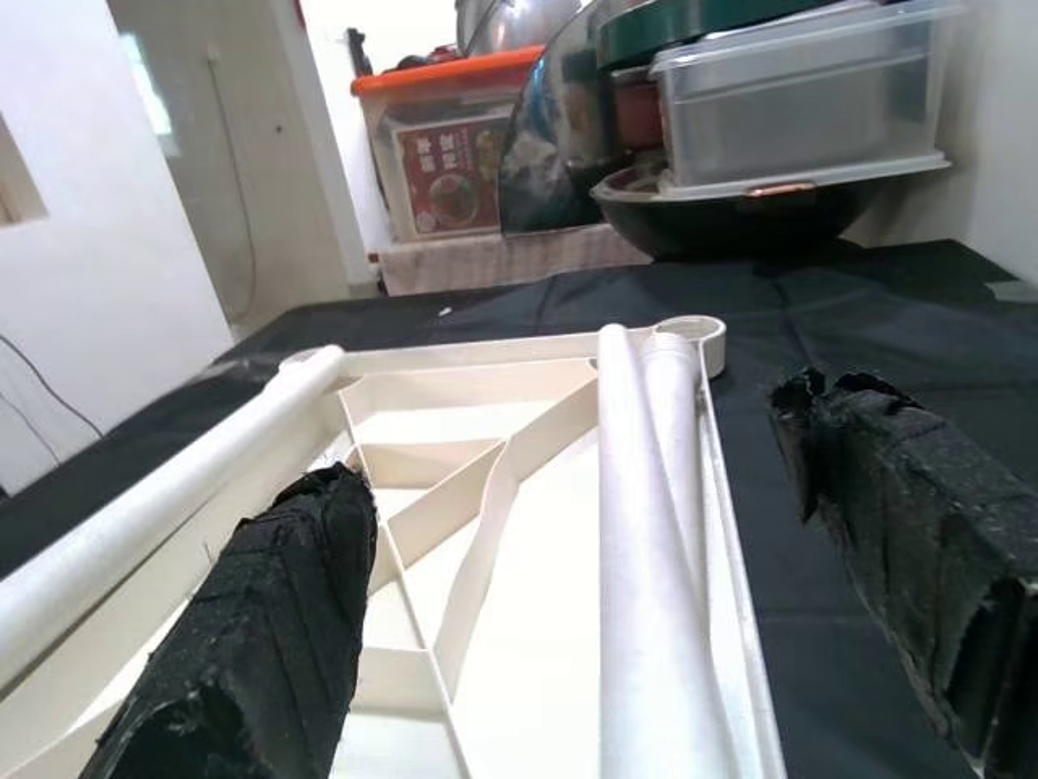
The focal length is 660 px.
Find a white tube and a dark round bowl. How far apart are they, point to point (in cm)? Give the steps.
White tube: at (665, 729), depth ≈ 16.4 cm
Dark round bowl: at (776, 219), depth ≈ 70.0 cm
Offset across the image ≈ 35.0 cm
Depth offset = 70.0 - 16.4 = 53.6 cm
Total distance = sqrt(offset across the image^2 + depth offset^2) = sqrt(35.0^2 + 53.6^2) = 64.0 cm
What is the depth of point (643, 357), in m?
0.438
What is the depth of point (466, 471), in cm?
36.5
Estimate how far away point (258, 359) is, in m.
0.684
